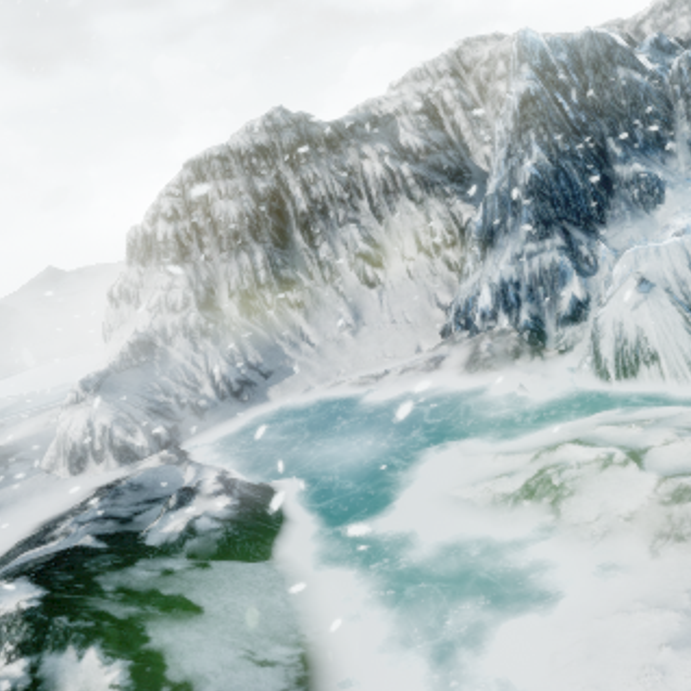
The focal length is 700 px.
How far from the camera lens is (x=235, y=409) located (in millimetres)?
11553

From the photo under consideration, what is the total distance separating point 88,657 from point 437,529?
10.2 feet

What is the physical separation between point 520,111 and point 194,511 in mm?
10342

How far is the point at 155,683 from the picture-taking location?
4.33 meters

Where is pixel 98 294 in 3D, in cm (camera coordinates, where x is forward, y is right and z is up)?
(4136, -1469, 307)

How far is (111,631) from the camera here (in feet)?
15.7

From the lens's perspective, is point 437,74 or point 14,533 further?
point 437,74

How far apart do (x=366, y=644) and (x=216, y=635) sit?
1.07m

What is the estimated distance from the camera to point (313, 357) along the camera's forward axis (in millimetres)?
12712

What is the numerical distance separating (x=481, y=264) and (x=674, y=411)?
5.96 m

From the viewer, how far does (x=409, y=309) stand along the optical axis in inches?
522

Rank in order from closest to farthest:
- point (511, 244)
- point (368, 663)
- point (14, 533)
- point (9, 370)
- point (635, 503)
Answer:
point (368, 663), point (635, 503), point (14, 533), point (511, 244), point (9, 370)

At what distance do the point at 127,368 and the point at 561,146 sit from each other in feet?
29.2

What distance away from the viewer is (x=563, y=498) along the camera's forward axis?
19.3 ft

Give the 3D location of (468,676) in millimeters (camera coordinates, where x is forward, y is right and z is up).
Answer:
(4556, 801, -2156)

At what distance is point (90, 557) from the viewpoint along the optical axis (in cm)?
601

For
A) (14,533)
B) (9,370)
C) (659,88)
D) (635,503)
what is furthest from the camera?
(9,370)

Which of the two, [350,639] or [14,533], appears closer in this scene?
[350,639]

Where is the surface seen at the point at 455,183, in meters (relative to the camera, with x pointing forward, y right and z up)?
(15.59, 2.47, 3.65)

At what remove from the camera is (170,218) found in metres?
14.5

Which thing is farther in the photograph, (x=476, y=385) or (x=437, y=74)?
(x=437, y=74)

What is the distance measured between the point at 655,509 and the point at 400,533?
7.41 feet

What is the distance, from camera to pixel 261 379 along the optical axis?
40.1 ft
